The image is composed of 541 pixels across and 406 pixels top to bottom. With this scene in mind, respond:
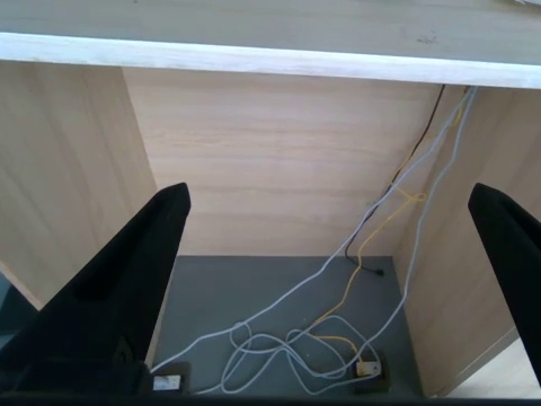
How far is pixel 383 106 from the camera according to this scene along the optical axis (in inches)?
34.13

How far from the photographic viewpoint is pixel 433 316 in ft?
3.198

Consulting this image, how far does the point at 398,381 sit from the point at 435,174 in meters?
0.597

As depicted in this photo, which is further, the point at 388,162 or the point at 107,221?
the point at 388,162

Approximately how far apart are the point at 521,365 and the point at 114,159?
0.936 meters

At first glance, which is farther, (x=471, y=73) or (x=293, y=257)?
(x=293, y=257)

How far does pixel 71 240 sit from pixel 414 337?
37.10 inches

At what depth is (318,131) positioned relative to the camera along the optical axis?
0.924 meters

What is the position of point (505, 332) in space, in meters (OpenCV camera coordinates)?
(0.455, 0.250, 0.687)

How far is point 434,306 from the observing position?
969mm

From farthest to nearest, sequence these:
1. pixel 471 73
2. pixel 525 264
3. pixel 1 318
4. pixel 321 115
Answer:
pixel 1 318 → pixel 321 115 → pixel 471 73 → pixel 525 264

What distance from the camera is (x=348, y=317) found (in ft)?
3.798

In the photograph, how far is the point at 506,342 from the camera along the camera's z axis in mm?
679

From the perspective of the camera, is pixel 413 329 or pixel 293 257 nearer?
pixel 413 329

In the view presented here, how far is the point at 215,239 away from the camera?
124.7 cm

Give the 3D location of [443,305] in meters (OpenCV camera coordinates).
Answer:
(0.444, 0.262, 0.926)

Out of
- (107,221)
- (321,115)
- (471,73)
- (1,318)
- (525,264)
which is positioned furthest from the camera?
(1,318)

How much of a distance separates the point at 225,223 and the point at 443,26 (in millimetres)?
960

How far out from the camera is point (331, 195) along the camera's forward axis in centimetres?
108.2

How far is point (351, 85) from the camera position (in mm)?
841

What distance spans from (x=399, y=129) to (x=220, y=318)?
758 mm

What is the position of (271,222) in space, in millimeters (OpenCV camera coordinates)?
(7, 63, 1181)

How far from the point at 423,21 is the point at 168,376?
1.068 m
